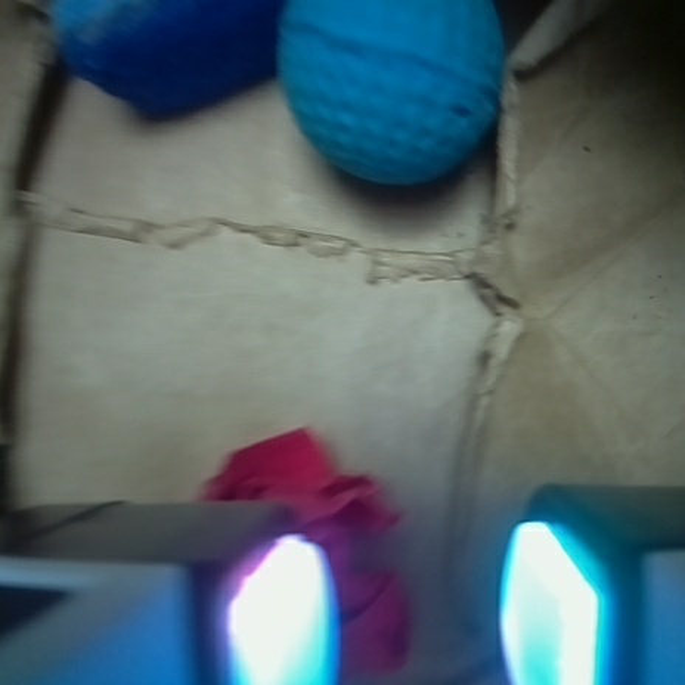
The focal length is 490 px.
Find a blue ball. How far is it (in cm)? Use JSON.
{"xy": [391, 81], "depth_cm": 7.3}
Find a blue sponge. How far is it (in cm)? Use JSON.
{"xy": [166, 55], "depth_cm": 8.7}
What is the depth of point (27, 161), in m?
0.101
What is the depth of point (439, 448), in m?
0.110
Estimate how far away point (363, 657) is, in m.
0.097
